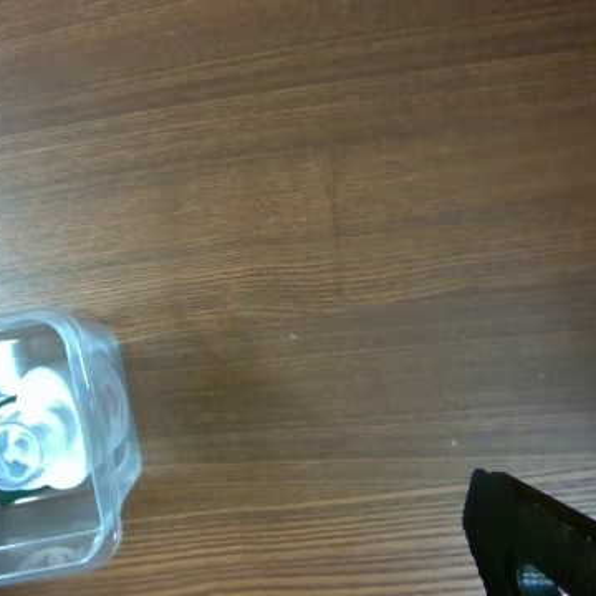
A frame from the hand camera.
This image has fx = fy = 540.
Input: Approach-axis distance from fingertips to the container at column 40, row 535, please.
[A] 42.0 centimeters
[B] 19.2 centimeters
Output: B
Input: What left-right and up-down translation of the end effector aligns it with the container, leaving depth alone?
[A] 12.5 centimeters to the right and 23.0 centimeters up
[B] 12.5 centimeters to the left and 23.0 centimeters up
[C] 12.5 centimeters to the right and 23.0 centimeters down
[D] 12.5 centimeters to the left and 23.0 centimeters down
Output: D
